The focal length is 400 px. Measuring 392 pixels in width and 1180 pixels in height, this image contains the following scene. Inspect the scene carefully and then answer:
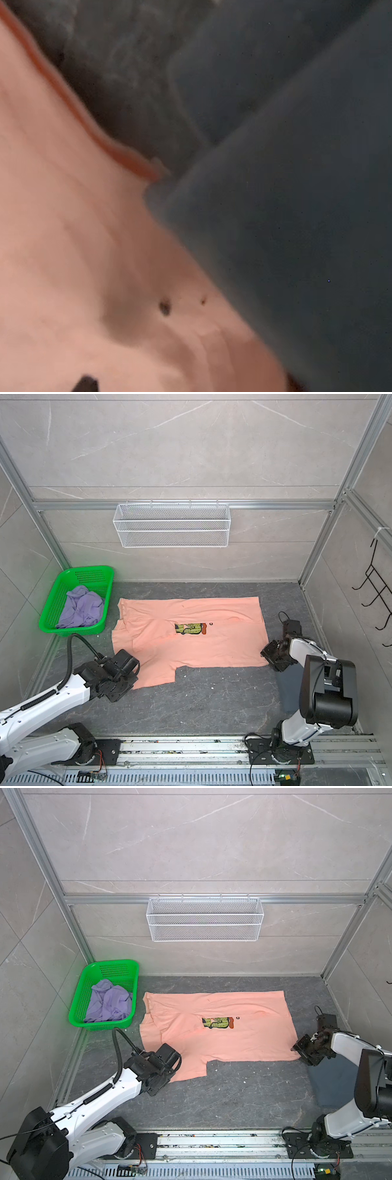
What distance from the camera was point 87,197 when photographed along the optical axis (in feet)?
0.312

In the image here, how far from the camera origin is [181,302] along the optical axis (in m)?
0.096

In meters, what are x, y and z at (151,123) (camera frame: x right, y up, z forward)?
(-0.009, 0.014, 0.081)

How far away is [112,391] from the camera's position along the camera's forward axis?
0.120 m

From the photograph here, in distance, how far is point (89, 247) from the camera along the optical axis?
0.331ft

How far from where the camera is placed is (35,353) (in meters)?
0.127

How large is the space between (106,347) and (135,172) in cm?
5.3

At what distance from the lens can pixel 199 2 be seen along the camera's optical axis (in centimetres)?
6.8

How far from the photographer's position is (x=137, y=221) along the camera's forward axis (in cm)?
9.2

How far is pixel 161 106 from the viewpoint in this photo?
78 millimetres

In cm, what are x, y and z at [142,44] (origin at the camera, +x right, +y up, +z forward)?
(-1.0, 2.7, 7.4)

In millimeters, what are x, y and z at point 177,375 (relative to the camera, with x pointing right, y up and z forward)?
(-5, -43, 106)

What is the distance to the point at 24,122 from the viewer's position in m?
0.092

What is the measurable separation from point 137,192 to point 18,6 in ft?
0.146
